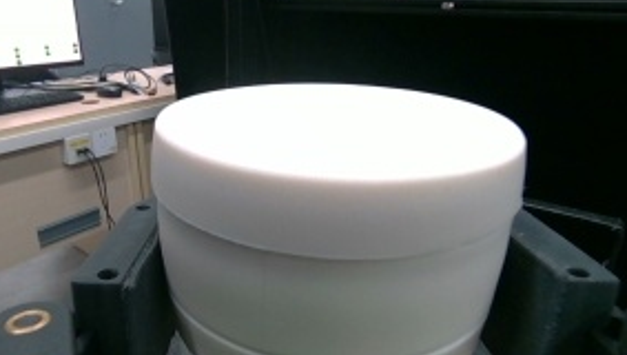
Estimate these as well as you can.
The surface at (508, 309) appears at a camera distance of 0.09 m.
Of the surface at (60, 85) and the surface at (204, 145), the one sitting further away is the surface at (60, 85).
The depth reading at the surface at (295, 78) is 1.45 m.
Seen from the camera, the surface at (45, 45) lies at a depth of 1.46 m.
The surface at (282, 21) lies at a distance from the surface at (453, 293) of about 1.43 m.
